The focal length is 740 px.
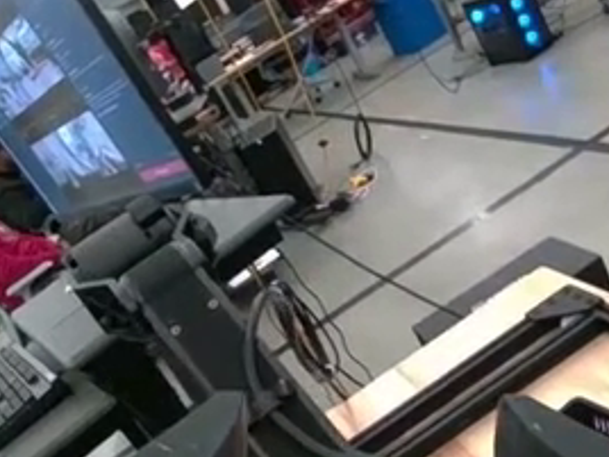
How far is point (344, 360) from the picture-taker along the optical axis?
2710 mm

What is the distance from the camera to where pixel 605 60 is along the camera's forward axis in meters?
4.029

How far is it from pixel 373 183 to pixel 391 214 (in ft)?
1.825

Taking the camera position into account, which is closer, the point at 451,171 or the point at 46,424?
the point at 46,424

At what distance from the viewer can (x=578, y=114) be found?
3597 millimetres

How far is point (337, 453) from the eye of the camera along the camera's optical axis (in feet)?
1.128

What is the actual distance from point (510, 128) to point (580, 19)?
1470 mm

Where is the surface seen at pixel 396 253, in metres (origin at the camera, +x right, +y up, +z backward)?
(0.410, -0.116, -3.303)

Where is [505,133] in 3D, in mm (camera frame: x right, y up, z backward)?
(1047, 491, -3904)

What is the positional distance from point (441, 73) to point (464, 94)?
2.092ft

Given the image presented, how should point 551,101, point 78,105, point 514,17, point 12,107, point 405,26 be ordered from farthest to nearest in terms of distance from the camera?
1. point 405,26
2. point 514,17
3. point 551,101
4. point 12,107
5. point 78,105

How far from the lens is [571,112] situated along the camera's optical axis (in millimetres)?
3657

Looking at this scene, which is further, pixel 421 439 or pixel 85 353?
pixel 85 353

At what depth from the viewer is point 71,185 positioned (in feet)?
4.395

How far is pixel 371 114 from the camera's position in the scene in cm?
531.3

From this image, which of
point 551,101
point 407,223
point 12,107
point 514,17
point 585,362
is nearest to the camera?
point 585,362

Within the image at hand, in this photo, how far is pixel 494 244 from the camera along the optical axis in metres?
2.935

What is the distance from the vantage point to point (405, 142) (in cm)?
458.3

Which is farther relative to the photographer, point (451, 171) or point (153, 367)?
point (451, 171)

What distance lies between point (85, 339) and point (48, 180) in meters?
0.391

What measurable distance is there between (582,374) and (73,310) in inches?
36.86

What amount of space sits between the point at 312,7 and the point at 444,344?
4678 mm

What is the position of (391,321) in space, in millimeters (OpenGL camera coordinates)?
(330, -355, -2776)
